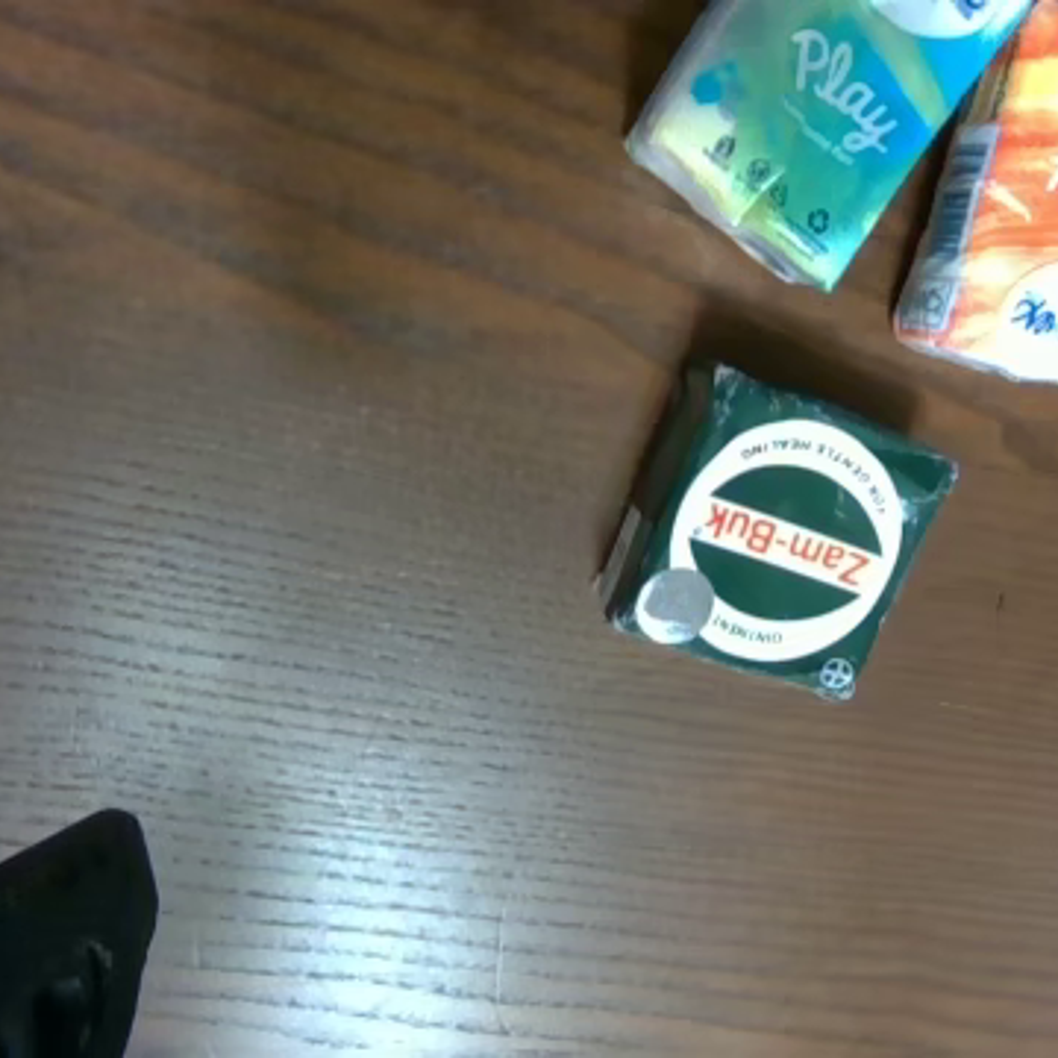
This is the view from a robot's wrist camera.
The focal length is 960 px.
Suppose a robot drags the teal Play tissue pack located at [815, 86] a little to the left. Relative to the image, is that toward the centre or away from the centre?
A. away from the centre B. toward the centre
B
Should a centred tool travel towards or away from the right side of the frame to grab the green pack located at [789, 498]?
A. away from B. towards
B
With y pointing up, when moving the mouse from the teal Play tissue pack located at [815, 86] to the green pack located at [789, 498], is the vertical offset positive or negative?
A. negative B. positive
A
